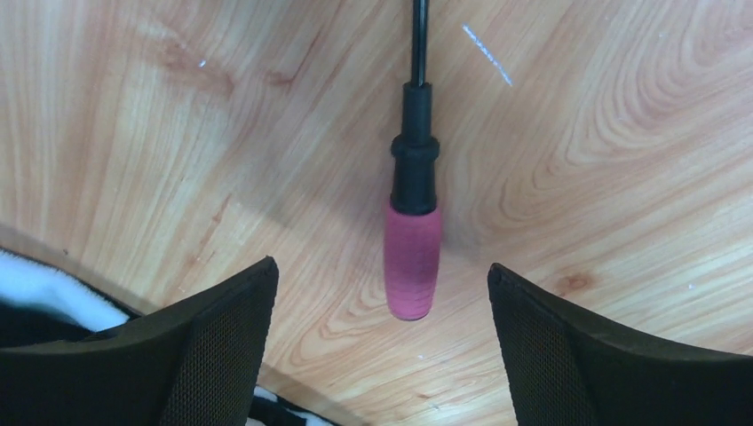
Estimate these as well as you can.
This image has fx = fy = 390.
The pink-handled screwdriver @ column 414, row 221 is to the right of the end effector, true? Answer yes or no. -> yes
